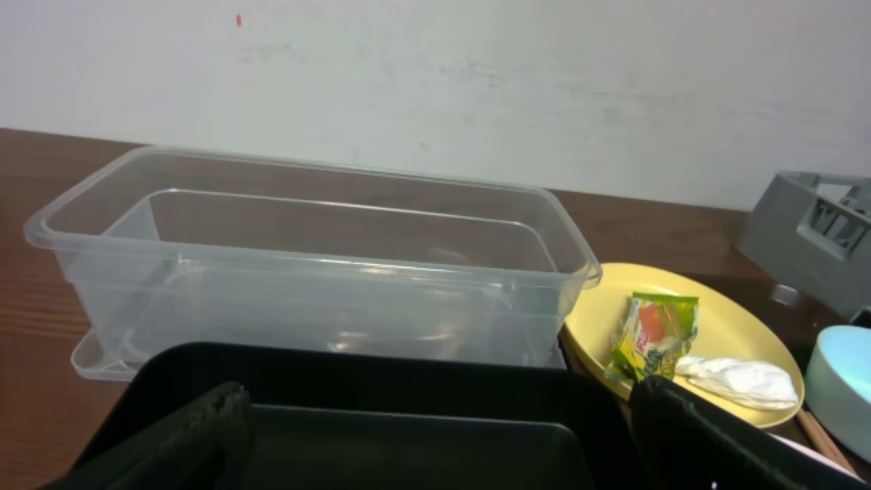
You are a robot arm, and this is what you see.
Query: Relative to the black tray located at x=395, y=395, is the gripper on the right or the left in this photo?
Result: right
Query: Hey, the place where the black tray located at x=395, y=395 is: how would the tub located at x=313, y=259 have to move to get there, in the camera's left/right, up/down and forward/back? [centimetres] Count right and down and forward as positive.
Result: [3.9, 8.6, 3.9]
